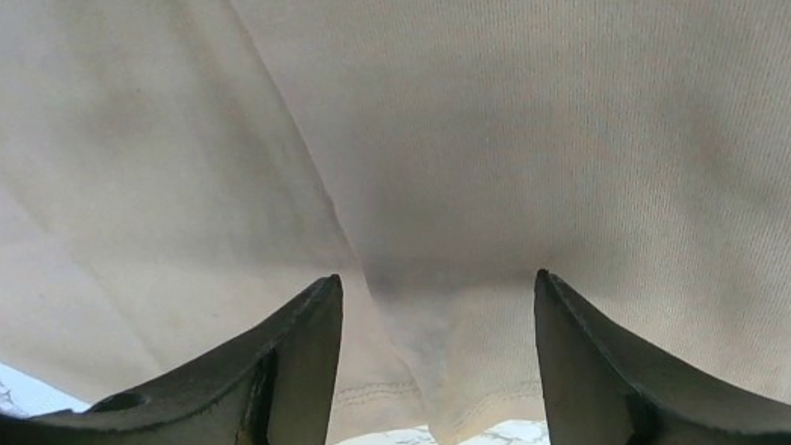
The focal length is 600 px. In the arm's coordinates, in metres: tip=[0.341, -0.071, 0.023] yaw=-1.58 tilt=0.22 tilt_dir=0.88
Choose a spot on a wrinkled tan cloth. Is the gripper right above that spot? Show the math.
Wrinkled tan cloth: at (431, 74)
Going straight down, the gripper lands at: (443, 256)
Error right in the image: about -0.001 m
Error up in the image: about 0.053 m
Image right, in the arm's axes = (cos(yaw), sin(yaw)) = (cos(-1.58), sin(-1.58)) = (-0.009, -1.000)
Image up, in the arm's axes = (-sin(yaw), cos(yaw)) = (1.000, -0.009)
Move = error right * image right + error up * image up = -0.001 * (-0.009, -1.000) + 0.053 * (1.000, -0.009) = (0.053, 0.001) m
New position = tip + move = (0.341, -0.071) + (0.053, 0.001) = (0.394, -0.070) m
Length of the move = sqrt(0.053^2 + 0.001^2) = 0.053 m
Lined up (within 0.02 m)? 0.053 >= 0.02, so no
